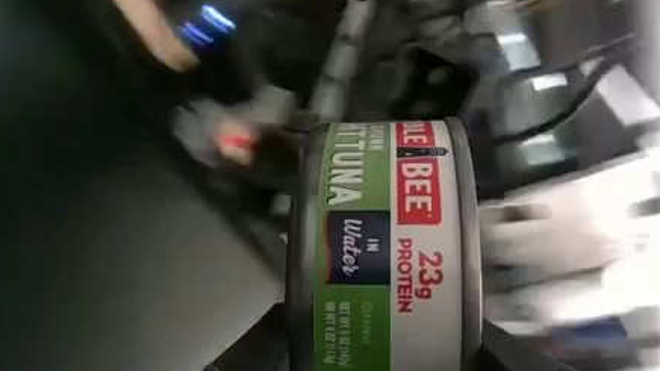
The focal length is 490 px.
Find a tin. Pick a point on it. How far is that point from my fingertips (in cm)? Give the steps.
Where the fingertips would meet: pixel (379, 328), depth: about 10.9 cm
Tin: pixel (388, 297), depth: about 8.6 cm
Ahead = object depth - fingertip depth = 8.6 - 10.9 = -2.3 cm
Right of the fingertips: about -0.1 cm
Down from the fingertips: about -0.9 cm
Distance = sqrt(ahead^2 + right^2 + down^2) = sqrt((-2.3)^2 + (-0.1)^2 + (-0.9)^2) = 2.5 cm
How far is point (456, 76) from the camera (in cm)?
26.9
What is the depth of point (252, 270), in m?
0.668
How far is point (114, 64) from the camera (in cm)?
50.7
